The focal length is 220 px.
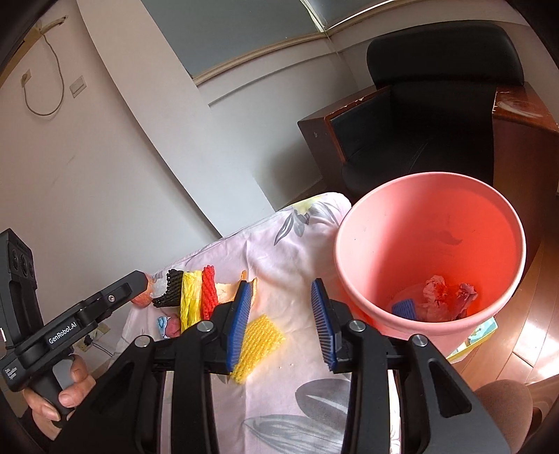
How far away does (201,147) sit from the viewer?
31.28 inches

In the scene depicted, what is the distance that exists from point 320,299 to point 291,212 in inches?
11.05

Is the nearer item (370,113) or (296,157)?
(370,113)

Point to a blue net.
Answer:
(405,308)

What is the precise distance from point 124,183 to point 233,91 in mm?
716

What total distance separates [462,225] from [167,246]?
1138mm

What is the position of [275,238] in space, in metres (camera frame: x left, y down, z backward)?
(0.009, 0.014, -0.364)

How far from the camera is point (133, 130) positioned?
0.721m

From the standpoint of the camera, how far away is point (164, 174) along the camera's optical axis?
862 mm

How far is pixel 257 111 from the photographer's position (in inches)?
41.17

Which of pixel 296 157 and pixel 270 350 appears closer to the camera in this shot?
pixel 270 350

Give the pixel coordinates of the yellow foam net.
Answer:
(258, 335)

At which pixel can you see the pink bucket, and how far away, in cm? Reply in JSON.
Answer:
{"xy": [340, 238], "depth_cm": 23.9}

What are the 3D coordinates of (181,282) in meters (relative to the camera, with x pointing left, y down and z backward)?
(0.141, 0.074, -0.278)

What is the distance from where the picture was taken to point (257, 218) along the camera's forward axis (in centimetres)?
102.0

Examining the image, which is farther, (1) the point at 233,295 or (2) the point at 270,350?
(1) the point at 233,295

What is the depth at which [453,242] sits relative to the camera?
0.261 meters

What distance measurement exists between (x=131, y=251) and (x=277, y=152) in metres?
0.975

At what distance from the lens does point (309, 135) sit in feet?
2.634

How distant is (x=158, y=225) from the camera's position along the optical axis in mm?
937
